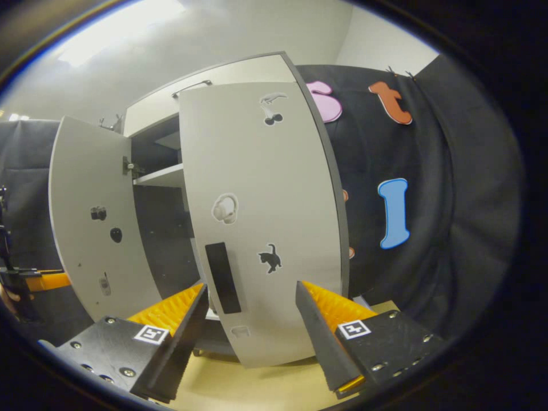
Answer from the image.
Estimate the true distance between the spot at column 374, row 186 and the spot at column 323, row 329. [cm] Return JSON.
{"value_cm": 66.0}

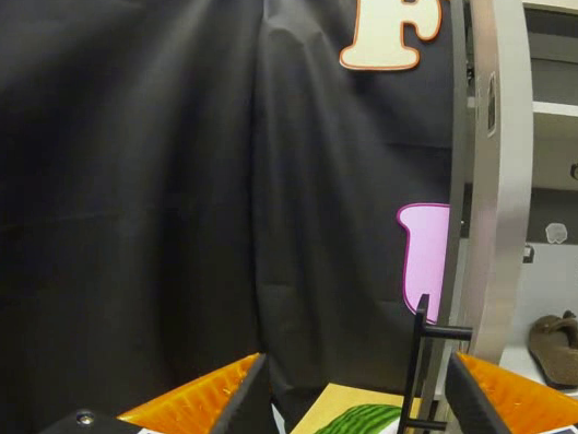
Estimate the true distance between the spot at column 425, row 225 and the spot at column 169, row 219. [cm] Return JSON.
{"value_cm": 47.7}

